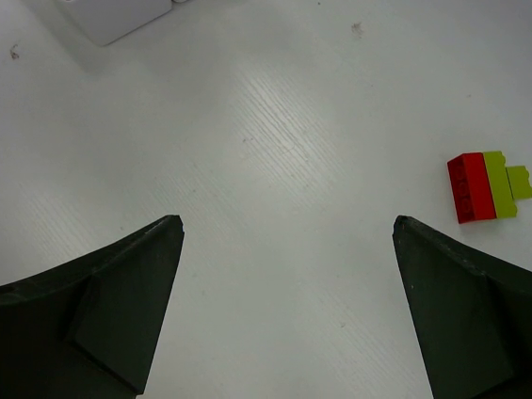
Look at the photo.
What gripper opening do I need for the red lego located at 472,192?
The red lego located at 472,192 measures 0.033 m across.

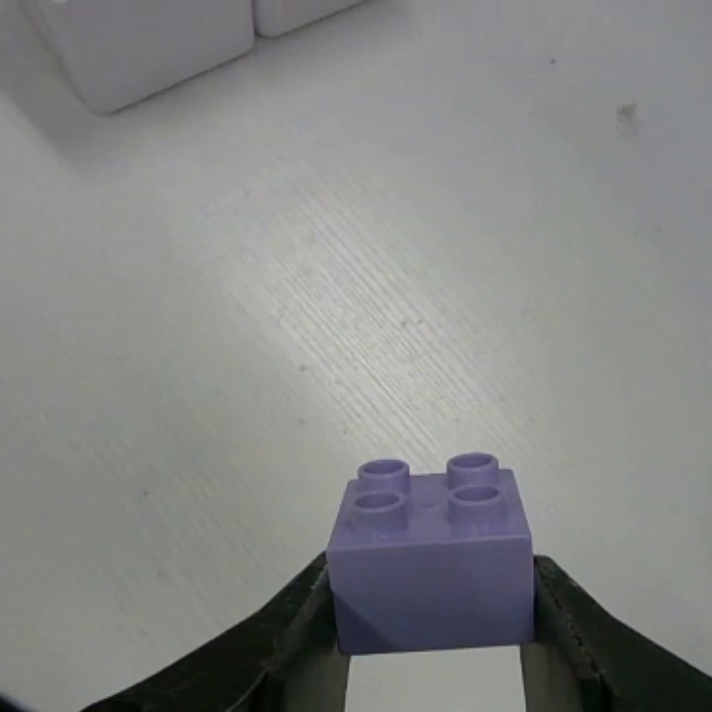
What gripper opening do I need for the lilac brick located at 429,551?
The lilac brick located at 429,551 measures 0.031 m across.

